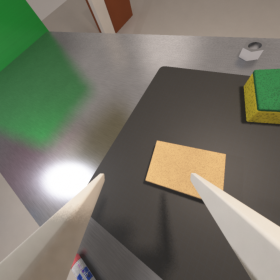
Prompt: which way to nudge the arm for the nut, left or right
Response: Right

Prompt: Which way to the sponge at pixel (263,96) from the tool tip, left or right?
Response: Right

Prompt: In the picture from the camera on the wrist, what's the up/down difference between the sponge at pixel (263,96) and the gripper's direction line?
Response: 3in up

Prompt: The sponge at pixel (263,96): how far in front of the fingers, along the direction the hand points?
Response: 4in

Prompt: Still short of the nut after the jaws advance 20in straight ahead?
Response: Nope

